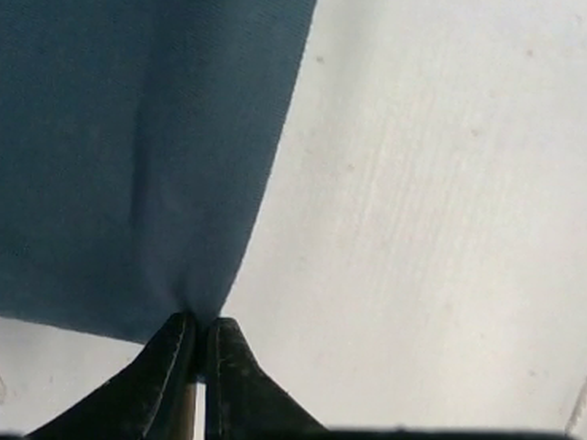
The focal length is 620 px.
**So which is further, the point at column 112, row 16 or the point at column 489, row 37?**
The point at column 489, row 37

**From the camera's viewpoint, is the point at column 72, row 210 closer in than the point at column 436, row 178?**
Yes

**Which is closer to where the photo was taken from, the point at column 136, row 67 or the point at column 239, row 370?**
The point at column 239, row 370

